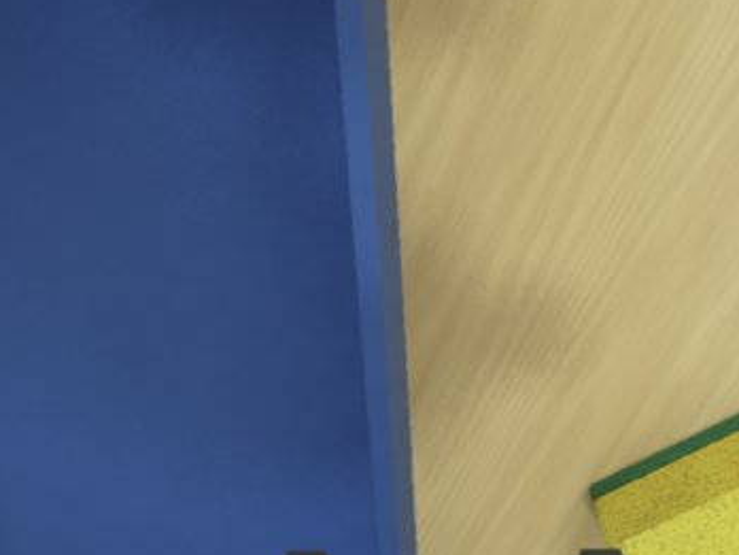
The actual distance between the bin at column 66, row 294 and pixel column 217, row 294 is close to 4.0 centimeters.
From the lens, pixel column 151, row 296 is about 19.8 centimeters away.
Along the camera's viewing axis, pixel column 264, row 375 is 20.4 centimeters out.
